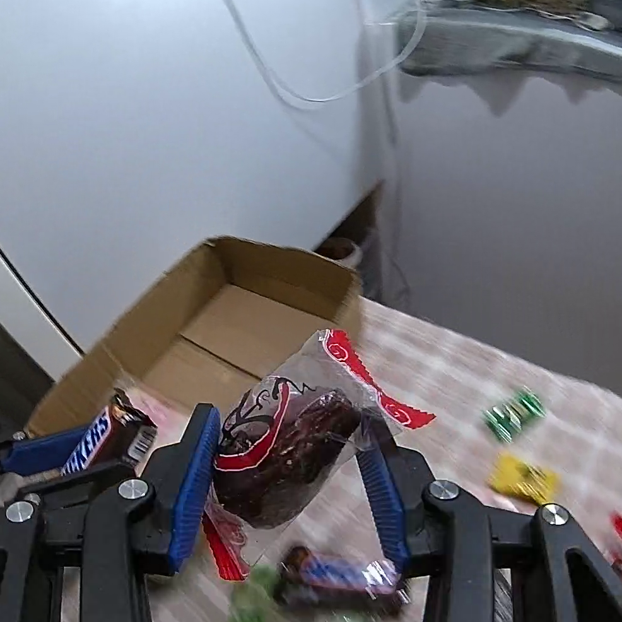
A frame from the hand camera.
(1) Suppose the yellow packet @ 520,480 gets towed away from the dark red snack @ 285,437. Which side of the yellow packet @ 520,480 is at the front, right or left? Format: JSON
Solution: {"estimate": "right"}
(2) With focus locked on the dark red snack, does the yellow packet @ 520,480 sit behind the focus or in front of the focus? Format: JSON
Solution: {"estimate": "behind the focus"}
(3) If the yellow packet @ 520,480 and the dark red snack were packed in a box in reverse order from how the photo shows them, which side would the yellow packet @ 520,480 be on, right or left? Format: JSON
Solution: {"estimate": "left"}
